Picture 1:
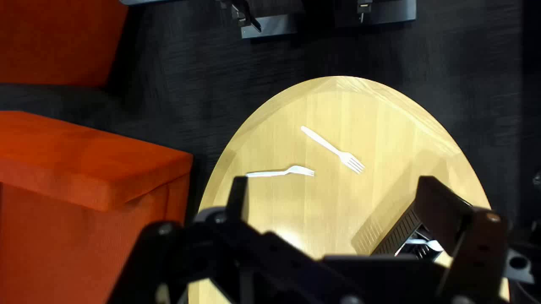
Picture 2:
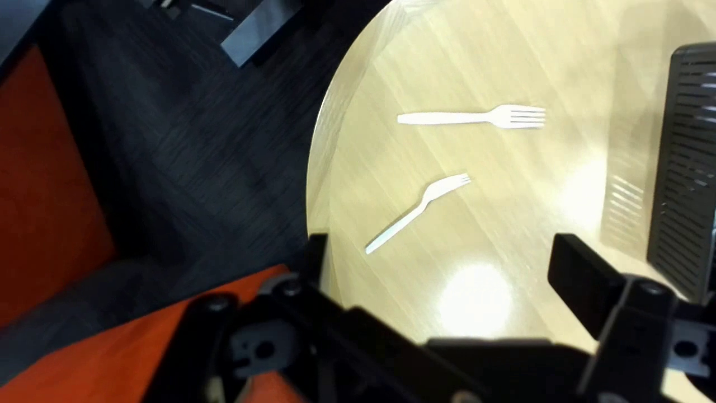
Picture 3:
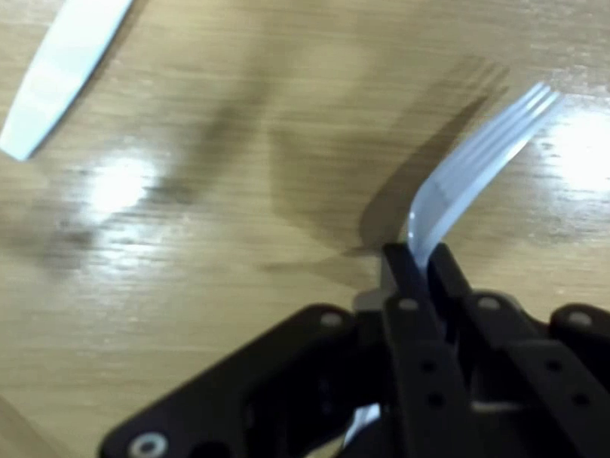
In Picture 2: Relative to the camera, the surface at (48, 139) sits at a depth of 905 mm.
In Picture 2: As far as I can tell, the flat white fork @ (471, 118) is 468 mm from the camera.
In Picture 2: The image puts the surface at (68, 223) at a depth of 918 mm.
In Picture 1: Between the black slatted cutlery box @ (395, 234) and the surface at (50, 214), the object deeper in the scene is the surface at (50, 214).
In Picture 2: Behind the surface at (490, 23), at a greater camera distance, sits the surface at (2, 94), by 372 mm.
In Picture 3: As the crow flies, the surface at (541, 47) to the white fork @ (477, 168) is 36 mm.
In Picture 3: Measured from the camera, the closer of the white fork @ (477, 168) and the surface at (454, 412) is the surface at (454, 412).
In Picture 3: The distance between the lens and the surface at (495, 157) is 154 mm.
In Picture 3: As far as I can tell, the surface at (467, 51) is 145 mm from the camera.
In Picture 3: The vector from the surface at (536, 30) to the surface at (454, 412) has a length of 106 mm.
